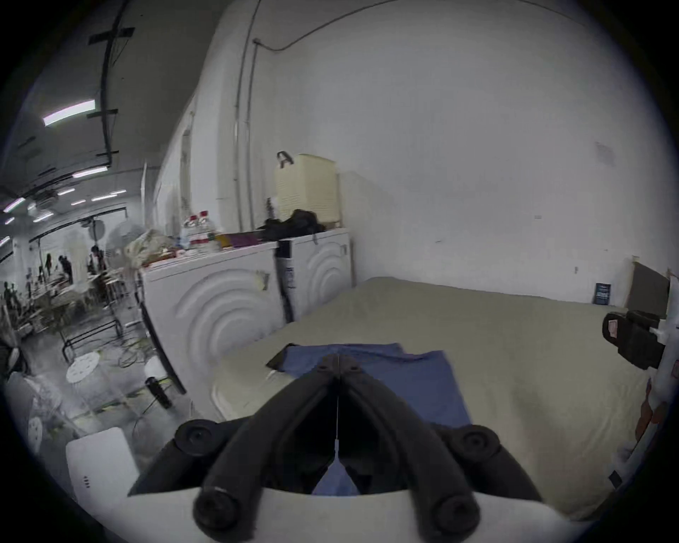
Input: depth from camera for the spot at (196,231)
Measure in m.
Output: 0.659 meters
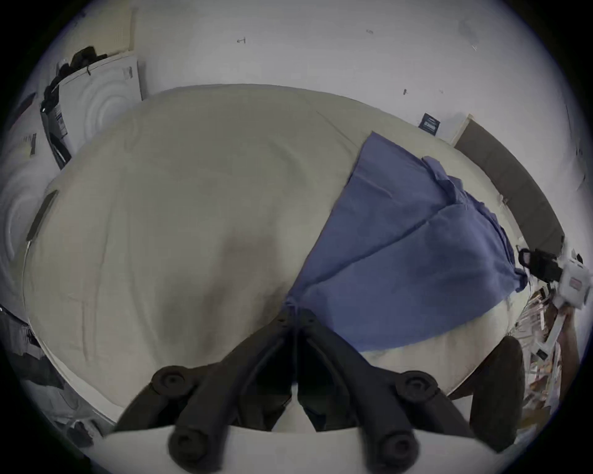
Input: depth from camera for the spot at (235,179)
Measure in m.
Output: 0.197 meters
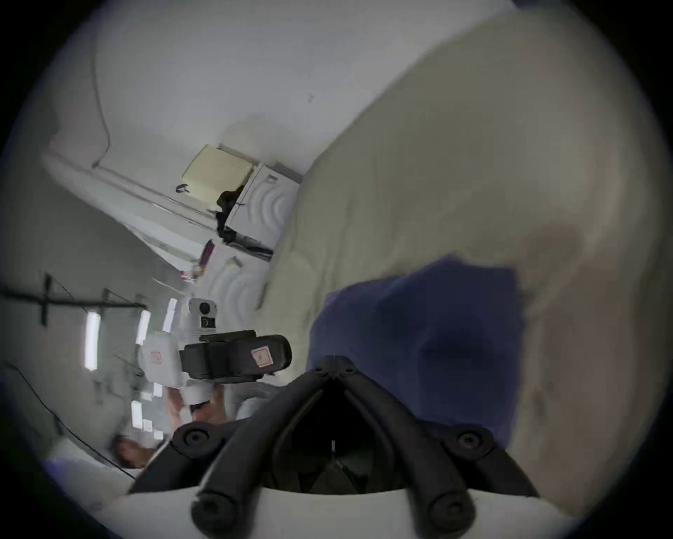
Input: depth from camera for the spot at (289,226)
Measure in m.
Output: 0.964 meters
